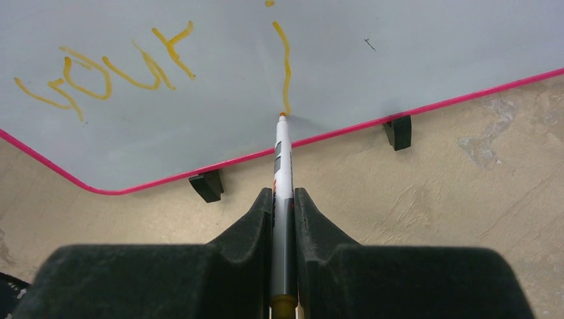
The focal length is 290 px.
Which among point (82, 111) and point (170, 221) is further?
point (170, 221)

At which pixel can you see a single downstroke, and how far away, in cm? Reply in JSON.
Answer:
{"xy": [287, 52], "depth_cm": 16.5}

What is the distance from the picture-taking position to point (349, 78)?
185 millimetres

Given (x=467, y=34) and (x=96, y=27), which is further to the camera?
(x=467, y=34)

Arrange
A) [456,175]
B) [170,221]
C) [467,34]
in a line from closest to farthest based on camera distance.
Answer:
[467,34] < [456,175] < [170,221]

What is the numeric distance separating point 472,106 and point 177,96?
227 mm

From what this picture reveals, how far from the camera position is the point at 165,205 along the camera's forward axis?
26.4 centimetres

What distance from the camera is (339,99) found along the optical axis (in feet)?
0.647

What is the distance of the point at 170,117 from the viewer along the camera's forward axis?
18.8 cm

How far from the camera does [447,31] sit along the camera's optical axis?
0.169m

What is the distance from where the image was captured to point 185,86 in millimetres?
173

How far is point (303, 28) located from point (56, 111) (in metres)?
0.156

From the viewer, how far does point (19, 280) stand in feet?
0.917

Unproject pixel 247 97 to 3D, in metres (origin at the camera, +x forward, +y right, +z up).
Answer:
(0.185, -0.026, 0.043)

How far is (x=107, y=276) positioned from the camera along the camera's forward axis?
3.2 cm

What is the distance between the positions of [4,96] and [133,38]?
87 millimetres

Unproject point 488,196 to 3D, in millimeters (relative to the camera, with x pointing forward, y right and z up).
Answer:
(231, 163, -26)

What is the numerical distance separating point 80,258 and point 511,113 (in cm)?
28.9
